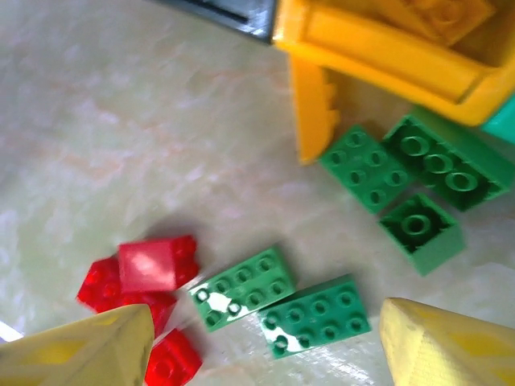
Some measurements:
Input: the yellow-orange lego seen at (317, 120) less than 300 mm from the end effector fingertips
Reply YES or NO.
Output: YES.
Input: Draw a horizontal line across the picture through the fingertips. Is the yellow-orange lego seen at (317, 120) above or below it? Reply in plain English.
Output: In the picture, the yellow-orange lego seen at (317, 120) is above the fingertips.
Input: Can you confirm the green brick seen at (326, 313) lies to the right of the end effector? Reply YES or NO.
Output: YES.
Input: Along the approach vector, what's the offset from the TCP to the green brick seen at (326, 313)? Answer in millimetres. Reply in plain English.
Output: Something like 70 mm.
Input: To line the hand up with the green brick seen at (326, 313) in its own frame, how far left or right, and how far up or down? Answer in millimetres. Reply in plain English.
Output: The gripper should go 38 mm to the right and 71 mm down.
